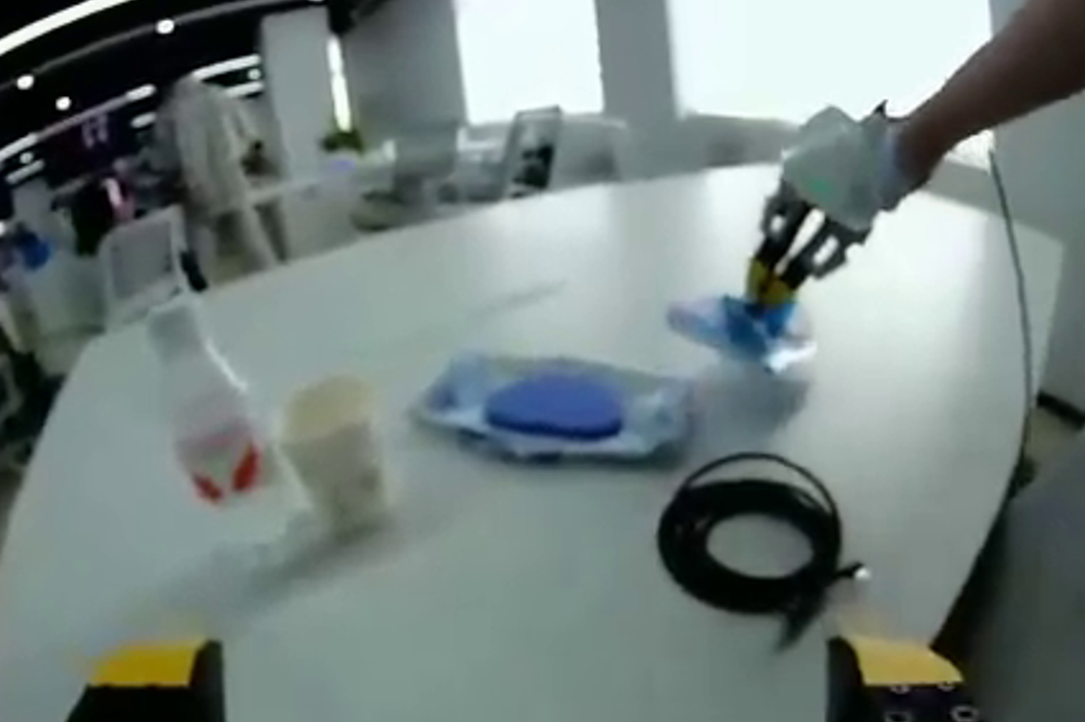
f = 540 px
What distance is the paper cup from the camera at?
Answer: approximately 12.4in
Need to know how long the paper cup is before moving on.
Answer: approximately 4.0in
